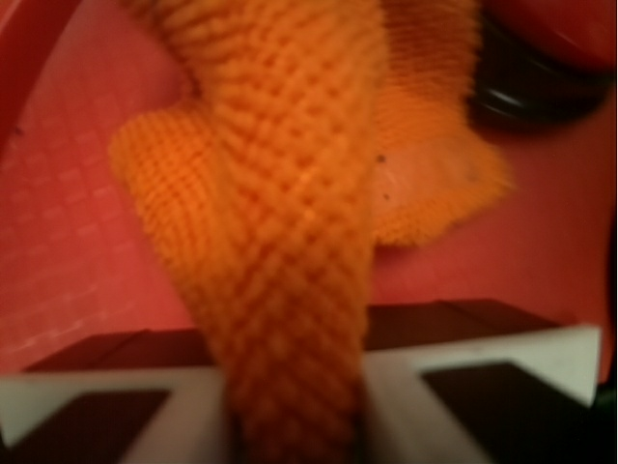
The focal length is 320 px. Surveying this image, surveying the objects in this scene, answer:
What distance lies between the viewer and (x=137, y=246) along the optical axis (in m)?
0.086

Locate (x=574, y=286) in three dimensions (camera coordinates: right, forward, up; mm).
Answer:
(89, 94, -16)

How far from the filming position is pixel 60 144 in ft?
0.278

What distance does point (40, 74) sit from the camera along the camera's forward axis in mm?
83

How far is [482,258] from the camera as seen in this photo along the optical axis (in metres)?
0.092

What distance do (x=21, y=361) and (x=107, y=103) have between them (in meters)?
0.077

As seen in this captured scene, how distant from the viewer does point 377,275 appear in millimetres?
89

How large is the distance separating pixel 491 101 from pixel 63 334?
132mm

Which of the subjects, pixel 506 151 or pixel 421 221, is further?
pixel 506 151

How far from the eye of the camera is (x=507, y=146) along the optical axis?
0.093 metres

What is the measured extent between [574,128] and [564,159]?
0.039ft

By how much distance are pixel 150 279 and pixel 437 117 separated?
8.5 cm

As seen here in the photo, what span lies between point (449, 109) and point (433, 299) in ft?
0.167

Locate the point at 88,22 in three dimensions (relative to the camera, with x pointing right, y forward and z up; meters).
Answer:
(-0.060, 0.085, 0.062)

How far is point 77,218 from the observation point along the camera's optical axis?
0.085m

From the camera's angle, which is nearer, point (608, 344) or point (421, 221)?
point (421, 221)

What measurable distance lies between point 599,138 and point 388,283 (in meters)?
0.090

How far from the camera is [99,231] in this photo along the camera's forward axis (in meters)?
0.085

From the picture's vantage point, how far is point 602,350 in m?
0.094

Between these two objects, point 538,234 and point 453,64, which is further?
point 538,234

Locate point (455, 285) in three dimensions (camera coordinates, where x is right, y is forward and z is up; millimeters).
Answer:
(47, 91, -14)
